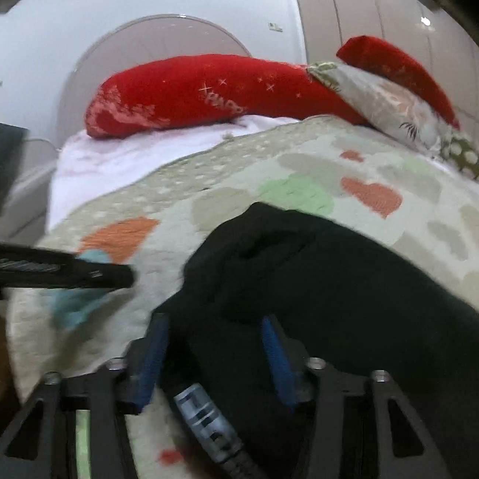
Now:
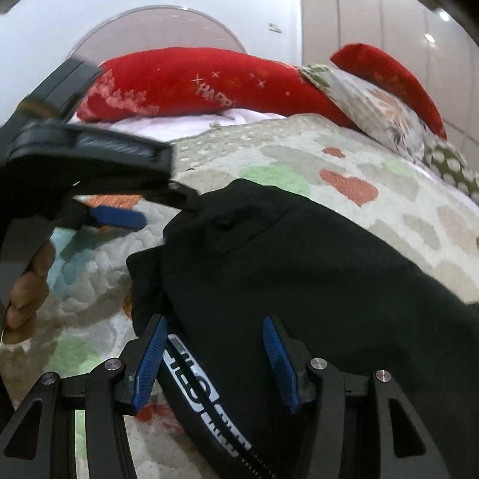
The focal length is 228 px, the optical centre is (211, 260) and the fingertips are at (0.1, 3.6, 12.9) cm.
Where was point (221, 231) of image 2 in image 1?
[240, 260]
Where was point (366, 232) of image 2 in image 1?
[390, 253]
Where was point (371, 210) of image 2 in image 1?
[396, 221]
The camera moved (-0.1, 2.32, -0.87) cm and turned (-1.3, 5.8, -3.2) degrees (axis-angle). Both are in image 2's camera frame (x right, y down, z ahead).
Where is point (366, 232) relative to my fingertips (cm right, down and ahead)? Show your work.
Same point in image 1: (390, 253)
Lens distortion: too large to triangulate
Depth by eye ≈ 14.9 cm
Right of the camera ≈ 12.3 cm
Down from the camera ≈ -2.3 cm
Offset = (right, down, depth) - fingertips = (12.3, -2.3, 14.9) - (0.1, 3.6, 12.9) = (12.2, -5.9, 2.0) cm
Between the fingers? no
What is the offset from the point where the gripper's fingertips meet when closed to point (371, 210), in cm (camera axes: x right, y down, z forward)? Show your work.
Same point in image 1: (396, 221)
Lens distortion: too large to triangulate
Depth by eye ≈ 22.5 cm
Right of the camera ≈ 19.7 cm
Down from the camera ≈ -6.3 cm
Offset = (right, down, depth) - fingertips = (19.7, -6.3, 22.5) - (0.1, 3.6, 12.9) = (19.6, -9.9, 9.6) cm
Between the fingers? no
